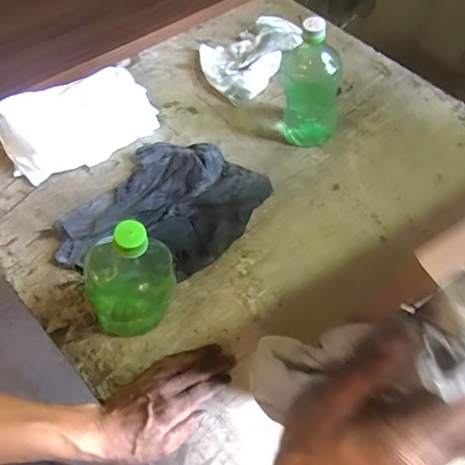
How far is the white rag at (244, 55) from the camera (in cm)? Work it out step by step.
Edge pixels: (203, 75), (302, 30)
Physical size ≈ 20.4 cm
Apparent size = √((302 − 203)² + (75 − 30)²) = 109 px
Focal length ≈ 430 px
Depth = focal length × physical size / apparent size = 430 × 20.4 / 109 = 80.5 cm
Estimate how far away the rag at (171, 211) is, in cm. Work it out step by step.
Edge pixels: (74, 269), (214, 144)
Physical size ≈ 26.8 cm
Apparent size = √((214 − 74)² + (269 − 144)²) = 188 px
Depth = focal length × physical size / apparent size = 430 × 26.8 / 188 = 61.3 cm
